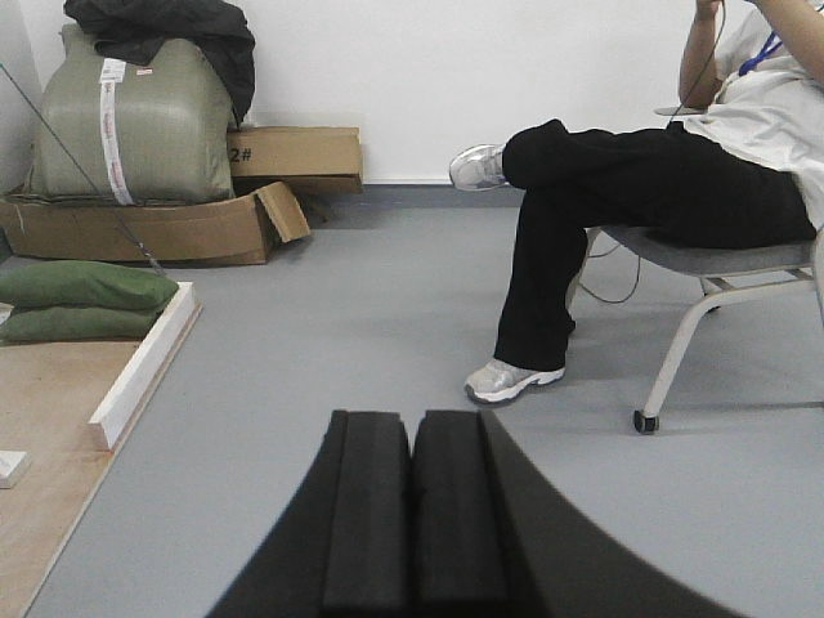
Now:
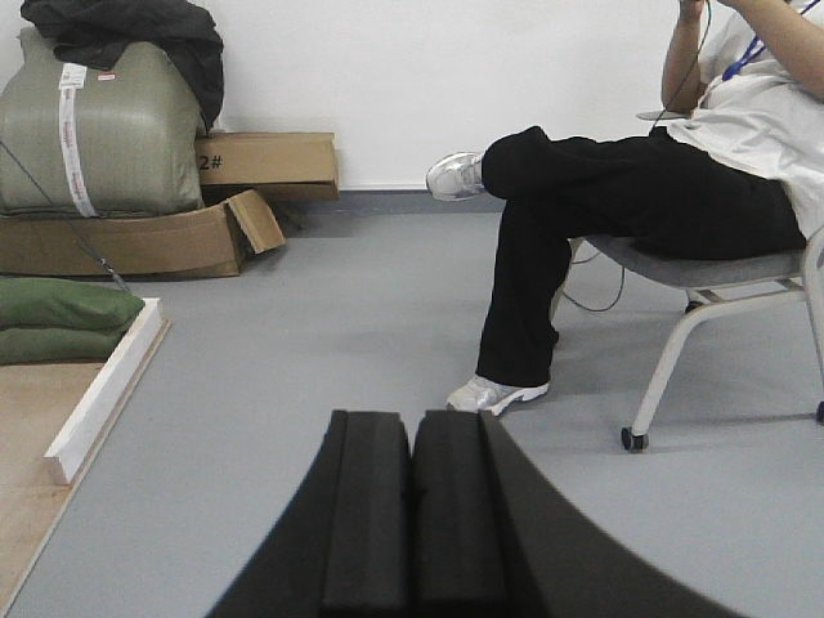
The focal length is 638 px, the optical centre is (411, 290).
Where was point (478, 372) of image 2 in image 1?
[496, 356]
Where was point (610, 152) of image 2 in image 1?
[627, 143]
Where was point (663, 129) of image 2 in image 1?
[679, 123]
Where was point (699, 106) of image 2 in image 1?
[715, 101]
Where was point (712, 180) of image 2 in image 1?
[723, 170]
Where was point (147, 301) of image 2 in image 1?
[181, 285]
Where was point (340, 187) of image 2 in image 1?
[364, 180]
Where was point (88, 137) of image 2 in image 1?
[126, 128]
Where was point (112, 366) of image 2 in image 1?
[149, 344]
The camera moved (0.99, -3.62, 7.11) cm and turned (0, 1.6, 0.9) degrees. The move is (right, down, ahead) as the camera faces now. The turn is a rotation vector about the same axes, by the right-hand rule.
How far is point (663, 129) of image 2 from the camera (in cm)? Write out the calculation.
Match in image 1: (679, 123)
Lens distortion: small
Without the rotation = (679, 123) rotated by (0, -1.6, -0.9) degrees = (656, 121)
Parallax in y = 121 − 129 = -8 px, too small to triangulate
Depth by eye ≈ 142.5 cm
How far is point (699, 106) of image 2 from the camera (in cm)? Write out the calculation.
Match in image 1: (715, 101)
Lens distortion: small
Without the rotation = (715, 101) rotated by (0, -1.6, -0.9) degrees = (690, 99)
Parallax in x = 690 − 699 = -9 px, too small to triangulate
Depth by eye ≈ 143.0 cm
